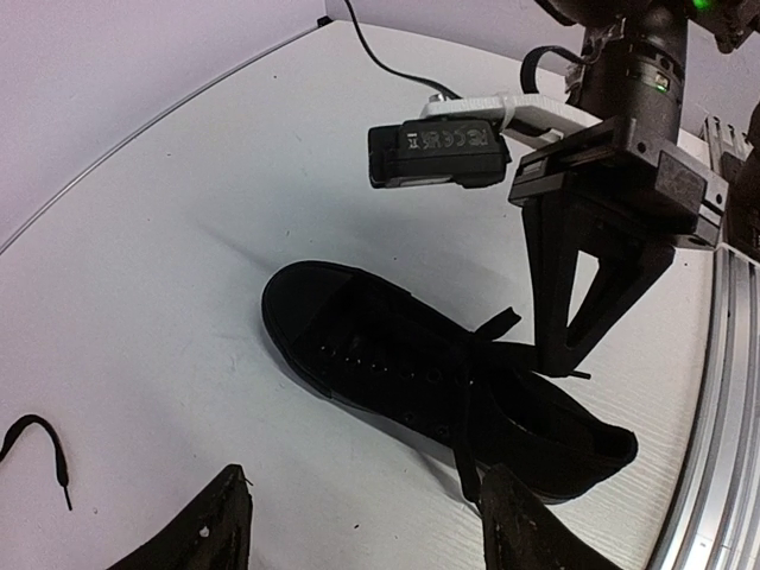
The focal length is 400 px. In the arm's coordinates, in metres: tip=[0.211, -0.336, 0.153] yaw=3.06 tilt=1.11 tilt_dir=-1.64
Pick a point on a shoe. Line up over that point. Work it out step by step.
Shoe: pixel (378, 350)
Where the gripper would land: (377, 520)
Gap right in the picture ≈ 0.001 m
Gap up in the picture ≈ 0.092 m
Picture right, in the arm's axes = (cos(yaw), sin(yaw)) = (cos(3.06), sin(3.06)) = (-0.997, 0.082)
Picture up, in the arm's axes = (-sin(yaw), cos(yaw)) = (-0.082, -0.997)
Move = gap right × picture right + gap up × picture up = 0.001 × (-0.997, 0.082) + 0.092 × (-0.082, -0.997) = (-0.009, -0.092) m
Target = tip + move = (0.211, -0.336) + (-0.009, -0.092) = (0.202, -0.428) m
Distance to move = √((-0.009)² + (-0.092)²) = 0.092 m
Already lined up (within 0.02 m)? 0.092 ≥ 0.02, so no
